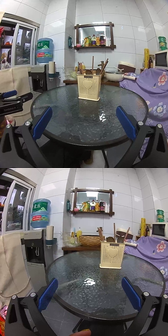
Say which is more distant from the camera: pixel [95, 190] or pixel [146, 284]. Pixel [95, 190].
Which one is closer up, pixel [144, 280] or pixel [97, 218]? Pixel [144, 280].
Let me know the depth of the wall shelf at [92, 212]. 122.3 centimetres.
Determine whether pixel [116, 188] or pixel [27, 277] is closer to the camera. Pixel [27, 277].
how far away is pixel [106, 216] from the camera in this shot 129.7 centimetres.
How far is pixel [27, 277] to the wall shelf at [92, 212]? 143.8 centimetres.
Please give distance of pixel [106, 216] from pixel [116, 188]. 69.3 centimetres.
